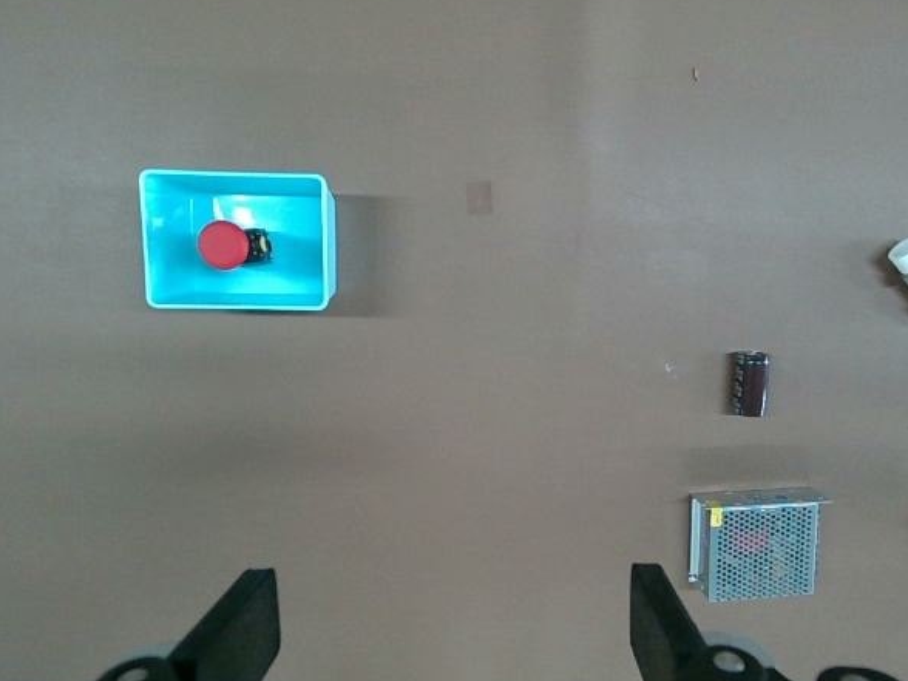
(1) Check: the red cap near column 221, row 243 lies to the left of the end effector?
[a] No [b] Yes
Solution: b
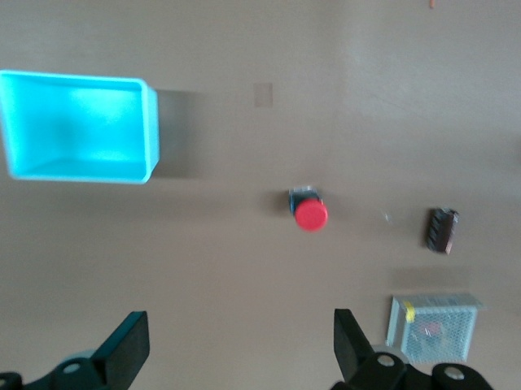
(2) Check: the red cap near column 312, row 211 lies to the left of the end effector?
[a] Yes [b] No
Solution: b
